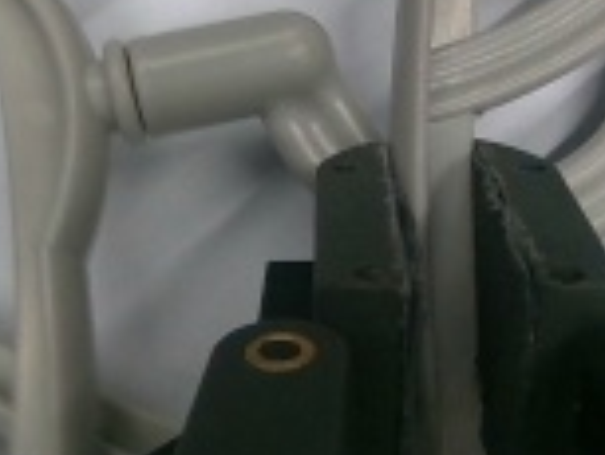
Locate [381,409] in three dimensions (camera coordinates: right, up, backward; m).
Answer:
(0.007, -0.016, -0.078)

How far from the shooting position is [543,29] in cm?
9.5

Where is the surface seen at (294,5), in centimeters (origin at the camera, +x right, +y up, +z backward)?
(-0.1, 3.5, -13.4)

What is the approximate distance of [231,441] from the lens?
2.45 inches

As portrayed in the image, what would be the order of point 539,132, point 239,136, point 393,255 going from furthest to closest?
1. point 239,136
2. point 539,132
3. point 393,255

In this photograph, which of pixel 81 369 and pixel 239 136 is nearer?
pixel 81 369

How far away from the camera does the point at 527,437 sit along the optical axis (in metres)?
0.077

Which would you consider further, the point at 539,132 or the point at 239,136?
the point at 239,136

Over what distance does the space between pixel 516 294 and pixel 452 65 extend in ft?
0.098

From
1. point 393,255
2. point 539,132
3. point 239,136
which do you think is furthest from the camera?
point 239,136

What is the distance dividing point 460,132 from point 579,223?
19 mm

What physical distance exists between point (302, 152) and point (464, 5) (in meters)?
0.026

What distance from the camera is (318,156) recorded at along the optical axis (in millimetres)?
99

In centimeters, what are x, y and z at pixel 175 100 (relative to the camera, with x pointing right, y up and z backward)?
(-1.4, 1.4, -9.6)

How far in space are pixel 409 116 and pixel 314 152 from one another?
12mm

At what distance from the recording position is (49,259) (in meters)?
0.096

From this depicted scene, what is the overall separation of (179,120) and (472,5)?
0.037 m

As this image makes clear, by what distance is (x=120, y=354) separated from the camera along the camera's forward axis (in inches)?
4.71

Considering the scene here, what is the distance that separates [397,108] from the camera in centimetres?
9.7

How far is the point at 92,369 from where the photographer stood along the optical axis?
9.5 cm

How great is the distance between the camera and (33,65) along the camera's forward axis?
0.102 metres
